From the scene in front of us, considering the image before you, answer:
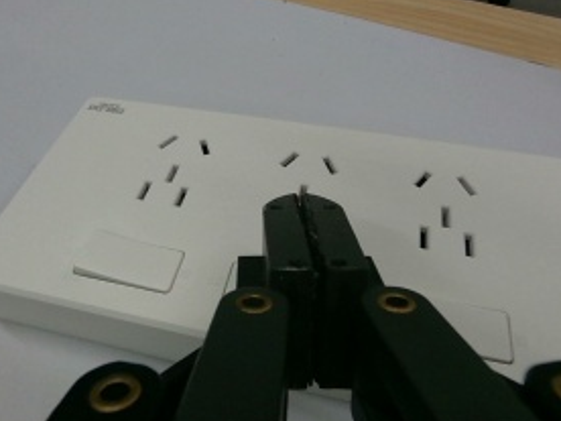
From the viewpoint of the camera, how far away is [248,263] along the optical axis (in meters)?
0.09

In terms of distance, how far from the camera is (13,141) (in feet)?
0.62

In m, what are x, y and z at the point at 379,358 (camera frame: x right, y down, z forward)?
(0.015, 0.022, 0.067)

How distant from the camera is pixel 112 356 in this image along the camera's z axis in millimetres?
132

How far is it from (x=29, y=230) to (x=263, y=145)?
8.0 cm

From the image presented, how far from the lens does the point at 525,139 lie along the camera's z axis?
19.1 cm

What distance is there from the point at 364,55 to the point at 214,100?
3.28 inches

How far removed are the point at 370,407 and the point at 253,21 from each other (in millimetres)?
230

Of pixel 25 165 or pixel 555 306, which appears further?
pixel 25 165

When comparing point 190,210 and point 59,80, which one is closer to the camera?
point 190,210

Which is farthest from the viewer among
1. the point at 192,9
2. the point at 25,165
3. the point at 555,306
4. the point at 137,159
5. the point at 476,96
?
the point at 192,9

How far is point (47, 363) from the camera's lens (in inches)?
5.12

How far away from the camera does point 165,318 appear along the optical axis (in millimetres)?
114

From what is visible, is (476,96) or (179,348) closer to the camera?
(179,348)

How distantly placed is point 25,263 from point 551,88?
233 millimetres

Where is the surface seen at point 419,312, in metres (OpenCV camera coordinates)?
(0.022, 0.016, 0.071)

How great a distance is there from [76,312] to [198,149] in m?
0.07

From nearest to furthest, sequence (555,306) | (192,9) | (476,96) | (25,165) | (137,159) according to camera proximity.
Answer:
(555,306), (137,159), (25,165), (476,96), (192,9)

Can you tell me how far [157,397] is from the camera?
5.7 centimetres

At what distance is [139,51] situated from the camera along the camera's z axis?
23.3cm

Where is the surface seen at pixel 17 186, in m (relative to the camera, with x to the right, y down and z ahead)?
(-0.107, -0.010, 0.174)

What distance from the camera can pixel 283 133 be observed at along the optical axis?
15.7cm

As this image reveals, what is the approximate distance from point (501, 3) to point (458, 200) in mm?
1657
